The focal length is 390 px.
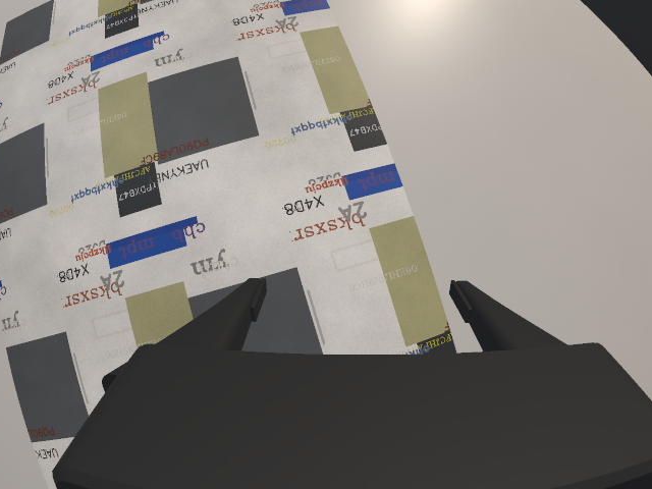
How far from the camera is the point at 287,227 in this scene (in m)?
0.168

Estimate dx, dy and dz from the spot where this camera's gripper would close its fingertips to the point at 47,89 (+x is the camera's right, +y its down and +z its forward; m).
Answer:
(-0.170, -0.104, 0.021)

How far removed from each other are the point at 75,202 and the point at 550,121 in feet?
0.842

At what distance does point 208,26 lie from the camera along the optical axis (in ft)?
0.605

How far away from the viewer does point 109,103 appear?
172 mm

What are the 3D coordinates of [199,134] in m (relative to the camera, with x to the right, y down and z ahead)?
(-0.059, -0.051, 0.172)

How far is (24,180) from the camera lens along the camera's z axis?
0.160 metres

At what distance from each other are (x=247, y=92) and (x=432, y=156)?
0.312 ft

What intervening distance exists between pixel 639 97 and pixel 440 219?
0.205 meters

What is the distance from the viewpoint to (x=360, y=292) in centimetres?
16.5

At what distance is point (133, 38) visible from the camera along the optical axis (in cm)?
18.0

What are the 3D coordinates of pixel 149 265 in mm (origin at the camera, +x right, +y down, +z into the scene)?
(-77, 9, 159)

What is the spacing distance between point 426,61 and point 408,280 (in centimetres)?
11.8

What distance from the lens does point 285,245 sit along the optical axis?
0.166 m

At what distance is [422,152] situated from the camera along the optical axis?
18.1 cm

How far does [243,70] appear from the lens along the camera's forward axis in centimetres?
18.1

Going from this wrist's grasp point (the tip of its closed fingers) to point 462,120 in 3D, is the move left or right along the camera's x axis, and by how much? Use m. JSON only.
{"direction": "right", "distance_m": 0.057}

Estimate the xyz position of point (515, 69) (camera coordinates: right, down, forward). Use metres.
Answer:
(0.113, -0.103, 0.198)

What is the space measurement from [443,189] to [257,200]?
86 mm

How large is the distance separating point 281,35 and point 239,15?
2.8 cm
